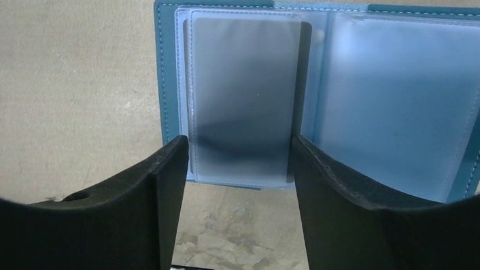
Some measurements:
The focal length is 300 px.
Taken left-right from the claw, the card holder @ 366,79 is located 5.9 centimeters to the right.
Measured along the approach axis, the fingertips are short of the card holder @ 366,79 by 1.6 centimeters.
